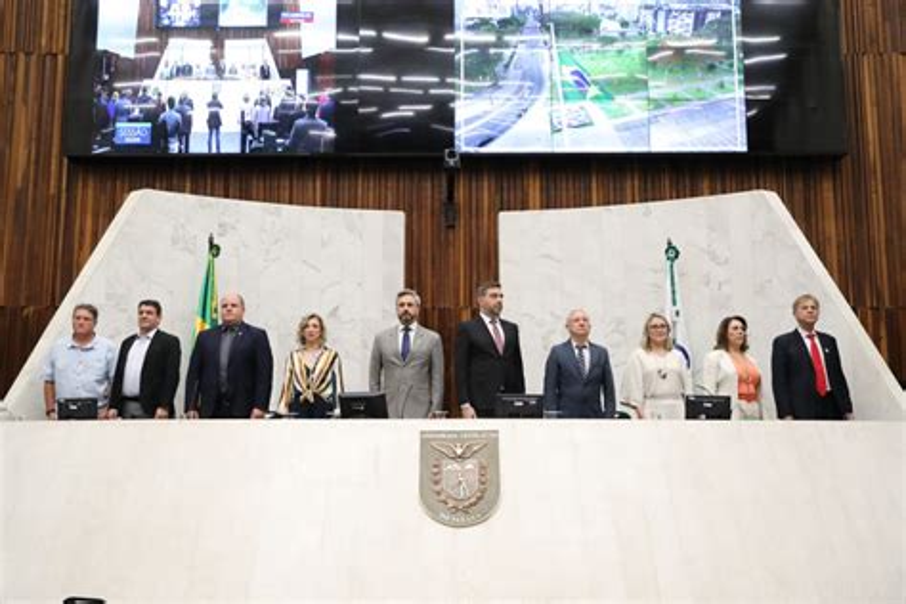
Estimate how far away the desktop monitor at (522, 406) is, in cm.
497.7
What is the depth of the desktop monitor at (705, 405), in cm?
501.6
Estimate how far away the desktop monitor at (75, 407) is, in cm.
505.9
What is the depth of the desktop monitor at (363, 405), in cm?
499.2
